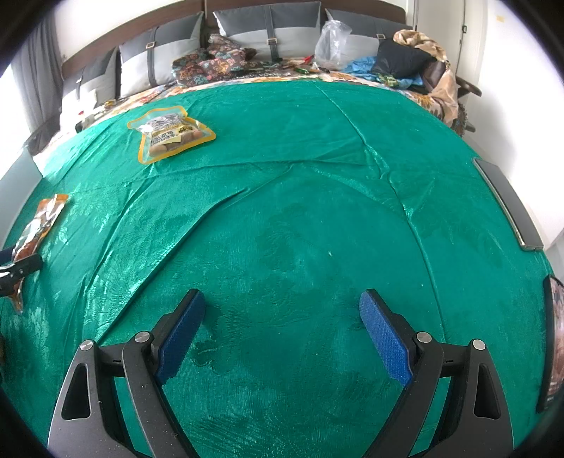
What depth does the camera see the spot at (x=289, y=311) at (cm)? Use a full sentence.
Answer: The spot at (x=289, y=311) sits 11.7cm from the camera.
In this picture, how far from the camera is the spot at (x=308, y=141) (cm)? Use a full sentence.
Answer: The estimated depth of the spot at (x=308, y=141) from the camera is 22.5cm.
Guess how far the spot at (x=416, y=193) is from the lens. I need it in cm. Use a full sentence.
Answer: Seen from the camera, the spot at (x=416, y=193) lies at a depth of 17.5cm.
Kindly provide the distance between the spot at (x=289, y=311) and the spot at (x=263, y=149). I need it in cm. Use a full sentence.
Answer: The spot at (x=263, y=149) lies at a distance from the spot at (x=289, y=311) of about 16.6cm.
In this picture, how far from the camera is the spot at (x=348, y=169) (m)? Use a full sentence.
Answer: Measured from the camera, the spot at (x=348, y=169) is 0.194m away.
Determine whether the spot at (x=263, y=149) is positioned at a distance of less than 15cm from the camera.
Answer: No.
